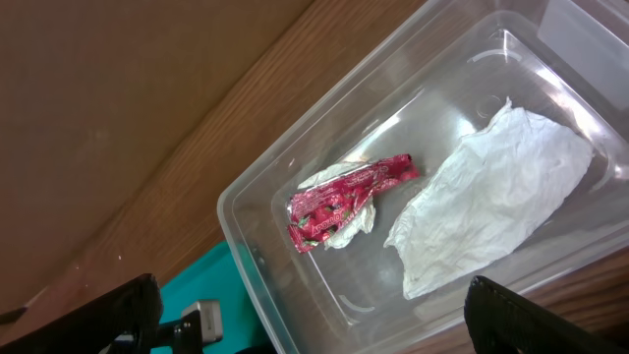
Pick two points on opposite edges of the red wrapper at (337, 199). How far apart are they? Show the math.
Real span ≈ 13.6 cm
Edges: (289, 230), (408, 154)
Span in the image = √((408 - 289)² + (230 - 154)²) = 141 px
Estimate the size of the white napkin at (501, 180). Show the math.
Real span ≈ 17.9 cm
Edges: (404, 278), (558, 124)
Span in the image = √((558 - 404)² + (278 - 124)²) = 218 px
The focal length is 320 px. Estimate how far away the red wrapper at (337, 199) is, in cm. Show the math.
Depth = focal length × real span / span in the image = 320 × 13.6 / 141 = 30.9 cm
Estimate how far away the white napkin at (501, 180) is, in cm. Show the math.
Depth = focal length × real span / span in the image = 320 × 17.9 / 218 = 26.3 cm
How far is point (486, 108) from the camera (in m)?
0.288
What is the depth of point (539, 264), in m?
0.260
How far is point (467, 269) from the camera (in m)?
0.268
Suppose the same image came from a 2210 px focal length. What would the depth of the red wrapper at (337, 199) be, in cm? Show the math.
Depth = focal length × real span / span in the image = 2210 × 13.6 / 141 = 213.2 cm
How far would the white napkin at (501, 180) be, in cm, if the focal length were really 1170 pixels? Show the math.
Depth = focal length × real span / span in the image = 1170 × 17.9 / 218 = 96.1 cm
